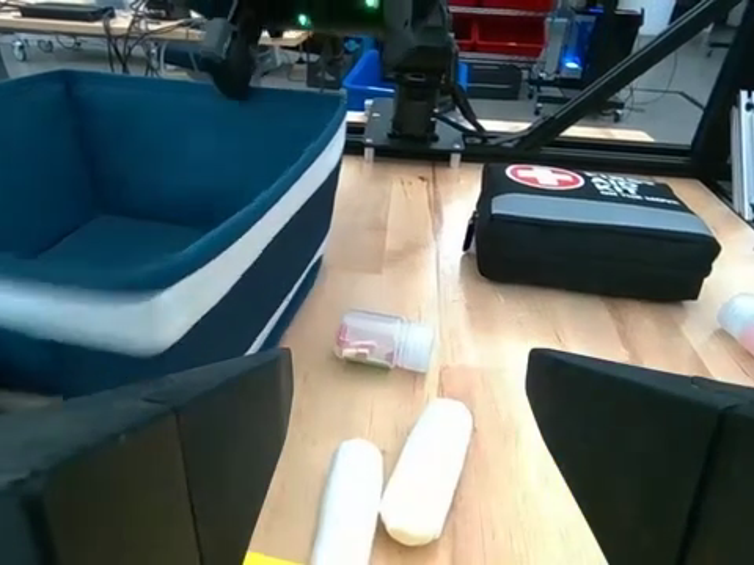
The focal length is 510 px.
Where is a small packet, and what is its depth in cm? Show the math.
Position in the image: (384, 341)
Endpoints: (338, 331), (431, 349)
Span in the image = √((431 − 338)² + (349 − 331)²) = 95 px
True span ≈ 6.1 cm
Depth = focal length × true span ÷ span in the image = 510 × 6.1 ÷ 95 = 32.7 cm
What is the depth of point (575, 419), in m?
0.087
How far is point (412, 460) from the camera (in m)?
0.256
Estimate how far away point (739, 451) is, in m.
0.056
